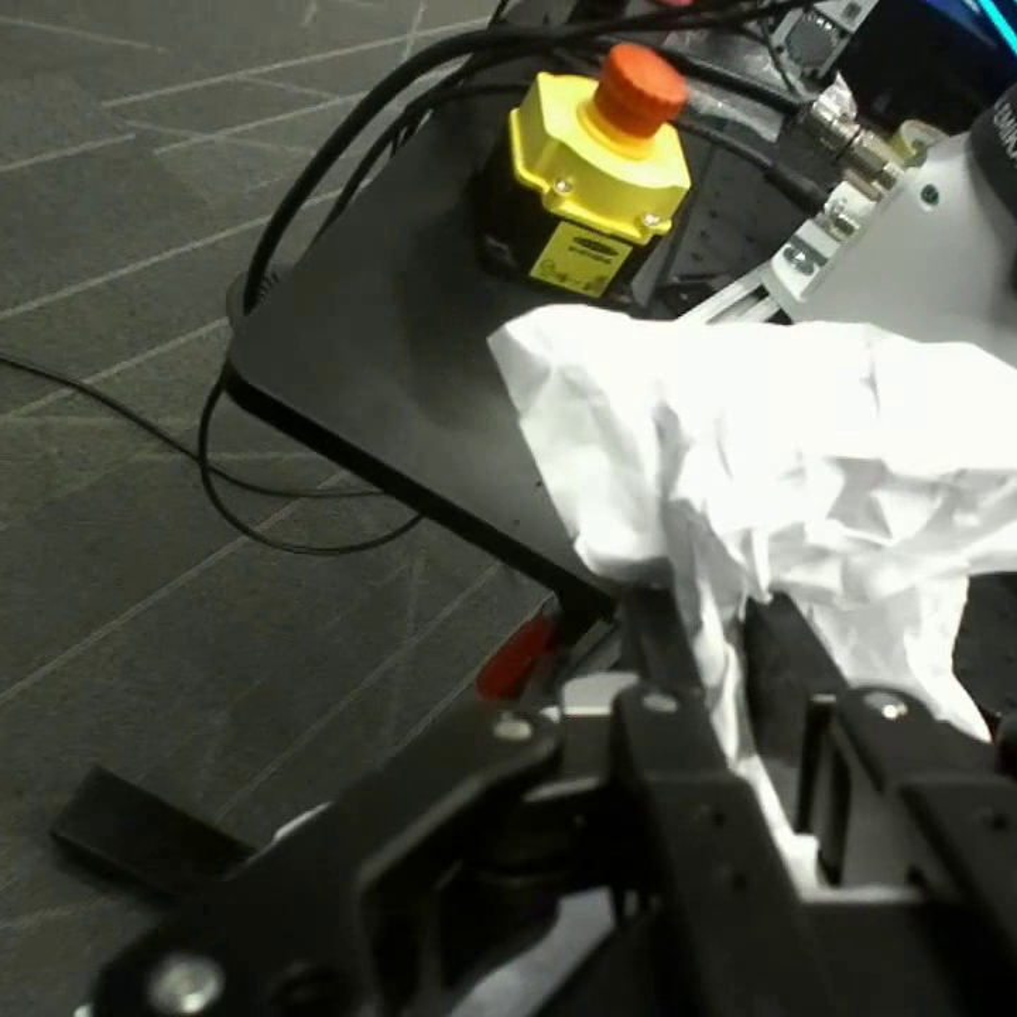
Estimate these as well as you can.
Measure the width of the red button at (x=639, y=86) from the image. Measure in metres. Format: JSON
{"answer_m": 0.037}
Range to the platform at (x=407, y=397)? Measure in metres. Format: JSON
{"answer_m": 0.416}
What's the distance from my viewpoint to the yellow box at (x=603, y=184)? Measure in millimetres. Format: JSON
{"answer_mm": 455}
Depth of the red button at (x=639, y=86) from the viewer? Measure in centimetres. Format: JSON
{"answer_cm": 43.7}
